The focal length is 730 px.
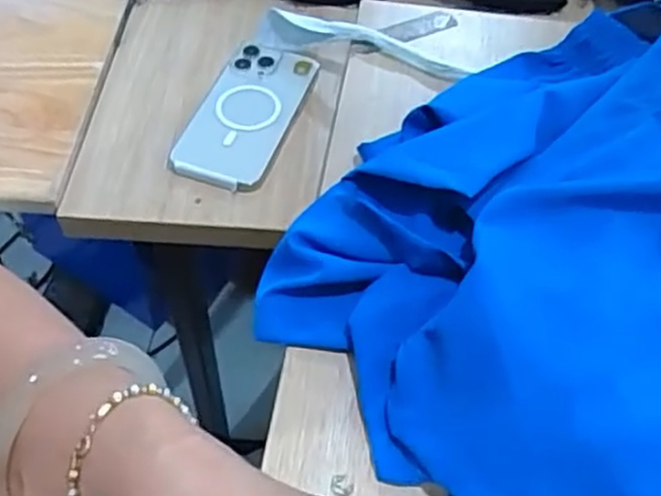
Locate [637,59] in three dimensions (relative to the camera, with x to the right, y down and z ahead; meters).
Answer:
(0.216, -0.134, 0.508)

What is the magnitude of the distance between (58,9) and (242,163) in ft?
0.884

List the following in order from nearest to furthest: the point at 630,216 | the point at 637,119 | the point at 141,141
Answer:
1. the point at 630,216
2. the point at 637,119
3. the point at 141,141

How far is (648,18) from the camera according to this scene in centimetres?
51.3

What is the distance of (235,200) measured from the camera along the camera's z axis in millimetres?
553

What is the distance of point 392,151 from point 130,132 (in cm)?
26.0

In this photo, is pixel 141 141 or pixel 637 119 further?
pixel 141 141

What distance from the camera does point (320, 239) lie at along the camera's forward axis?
455 mm

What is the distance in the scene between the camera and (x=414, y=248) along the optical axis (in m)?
0.424

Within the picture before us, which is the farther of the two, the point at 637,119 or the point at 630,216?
the point at 637,119

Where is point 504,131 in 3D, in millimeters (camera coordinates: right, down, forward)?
(108, -74, 451)

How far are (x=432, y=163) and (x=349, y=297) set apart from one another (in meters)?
0.096

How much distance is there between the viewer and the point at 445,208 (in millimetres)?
444

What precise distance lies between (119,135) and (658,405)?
1.474ft

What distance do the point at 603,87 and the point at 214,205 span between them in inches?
11.43

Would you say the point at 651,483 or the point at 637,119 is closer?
the point at 651,483

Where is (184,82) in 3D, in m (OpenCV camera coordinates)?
(-0.132, -0.151, 0.645)

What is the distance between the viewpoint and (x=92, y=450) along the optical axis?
0.210 metres

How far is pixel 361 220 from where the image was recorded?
0.458 metres

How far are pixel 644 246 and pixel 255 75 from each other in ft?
1.173

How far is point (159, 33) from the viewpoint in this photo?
2.228ft

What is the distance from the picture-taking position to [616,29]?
525mm

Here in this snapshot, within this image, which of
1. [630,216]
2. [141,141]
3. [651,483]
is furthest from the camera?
[141,141]
